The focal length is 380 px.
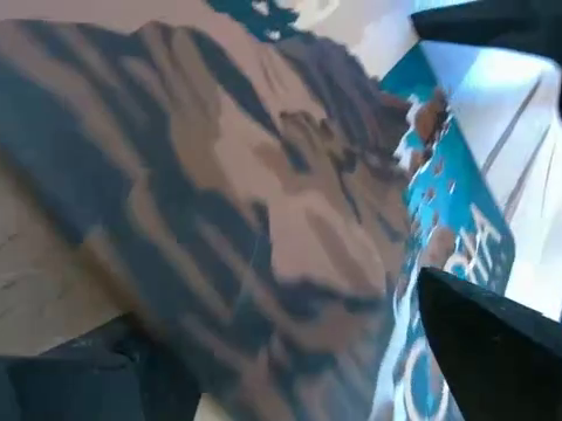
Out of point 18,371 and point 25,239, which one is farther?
point 25,239

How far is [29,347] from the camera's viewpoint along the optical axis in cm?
6.2

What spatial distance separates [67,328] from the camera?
0.064 m

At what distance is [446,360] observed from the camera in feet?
0.269

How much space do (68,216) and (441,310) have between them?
0.076 meters

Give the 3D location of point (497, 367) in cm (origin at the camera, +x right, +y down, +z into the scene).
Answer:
(3.7, 2.7, 6.5)

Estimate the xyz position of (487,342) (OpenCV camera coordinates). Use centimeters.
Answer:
(3.7, 2.3, 6.7)

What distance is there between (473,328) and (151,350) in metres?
0.060

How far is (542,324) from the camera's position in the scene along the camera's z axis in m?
0.066

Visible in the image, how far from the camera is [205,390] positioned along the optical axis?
0.083 meters

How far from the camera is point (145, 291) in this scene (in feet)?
0.230

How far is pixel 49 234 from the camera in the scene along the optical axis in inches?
2.40

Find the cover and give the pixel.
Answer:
(246, 211)

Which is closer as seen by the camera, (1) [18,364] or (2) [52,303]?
(1) [18,364]

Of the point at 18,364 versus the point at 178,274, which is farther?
the point at 178,274

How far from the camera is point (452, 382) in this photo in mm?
80

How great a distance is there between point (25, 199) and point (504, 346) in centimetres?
8.2

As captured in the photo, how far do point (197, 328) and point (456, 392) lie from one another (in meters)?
0.056
